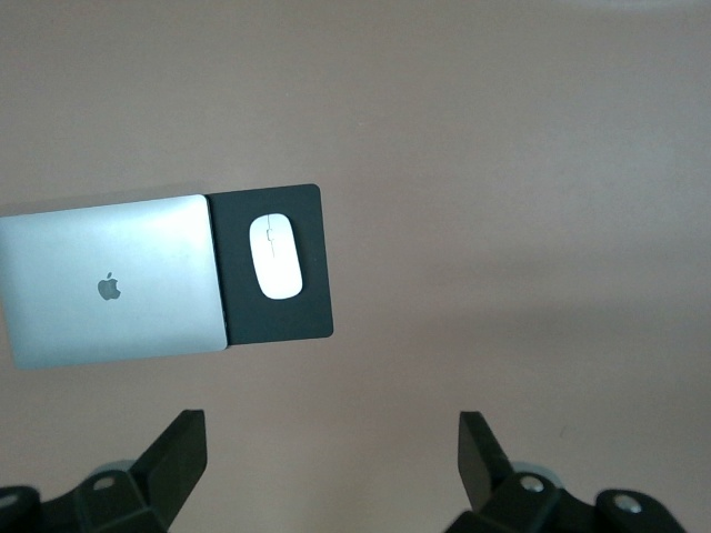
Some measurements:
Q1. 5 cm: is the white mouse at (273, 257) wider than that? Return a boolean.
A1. True

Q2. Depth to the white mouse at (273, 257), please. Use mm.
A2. 568 mm

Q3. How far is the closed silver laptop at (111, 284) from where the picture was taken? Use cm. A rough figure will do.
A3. 58 cm

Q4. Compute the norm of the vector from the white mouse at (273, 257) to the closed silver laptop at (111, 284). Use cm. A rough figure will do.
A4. 23 cm

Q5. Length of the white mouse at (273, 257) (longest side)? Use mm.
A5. 115 mm

